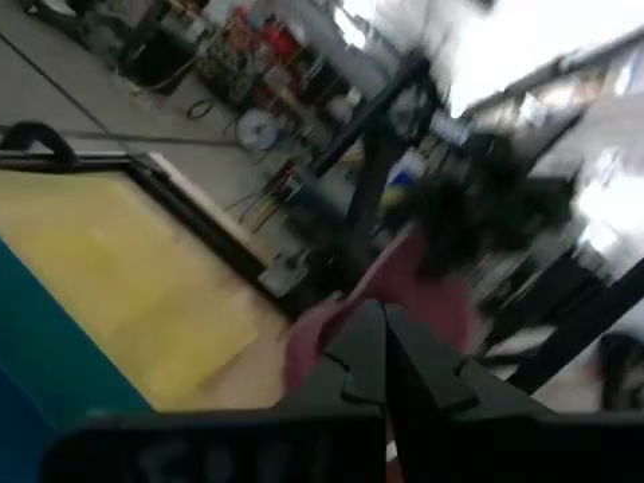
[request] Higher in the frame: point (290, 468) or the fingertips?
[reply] the fingertips
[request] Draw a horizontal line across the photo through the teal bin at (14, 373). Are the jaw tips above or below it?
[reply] above
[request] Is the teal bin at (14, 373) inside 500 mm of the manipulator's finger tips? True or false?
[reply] true
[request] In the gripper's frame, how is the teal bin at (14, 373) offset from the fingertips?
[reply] left: 261 mm, down: 145 mm and forward: 173 mm
